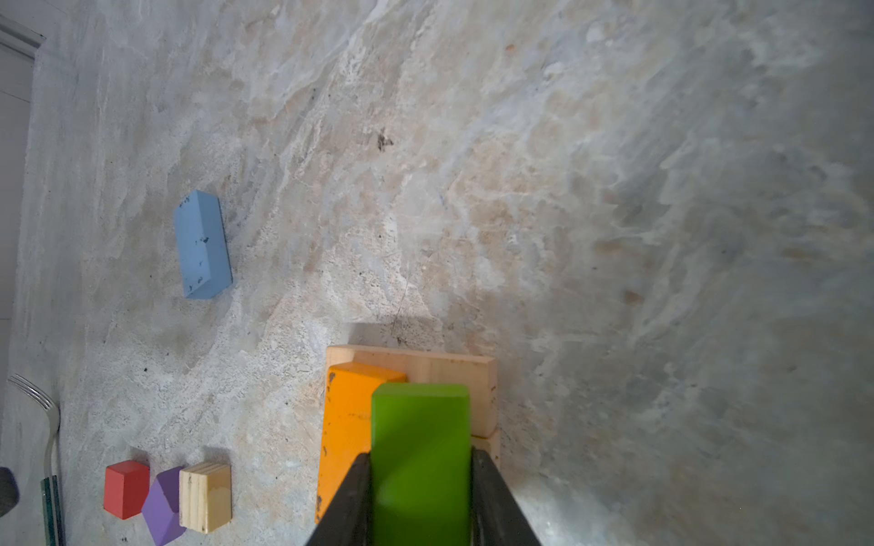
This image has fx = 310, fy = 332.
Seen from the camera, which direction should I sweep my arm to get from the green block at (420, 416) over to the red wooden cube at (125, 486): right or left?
left
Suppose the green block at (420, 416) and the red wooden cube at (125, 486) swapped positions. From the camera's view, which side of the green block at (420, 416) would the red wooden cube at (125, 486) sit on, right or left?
right
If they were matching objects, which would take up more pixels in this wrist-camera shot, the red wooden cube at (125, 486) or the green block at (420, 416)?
the green block
